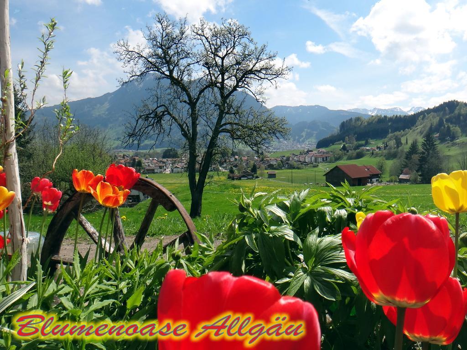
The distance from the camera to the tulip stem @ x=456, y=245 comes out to 69 centimetres.
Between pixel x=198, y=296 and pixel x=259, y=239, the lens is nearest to pixel x=198, y=296.
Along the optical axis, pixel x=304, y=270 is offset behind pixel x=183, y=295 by 10 centimetres.
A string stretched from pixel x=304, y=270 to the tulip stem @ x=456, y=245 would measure 21 centimetres.
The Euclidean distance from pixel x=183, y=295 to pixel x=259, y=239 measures 16 centimetres.
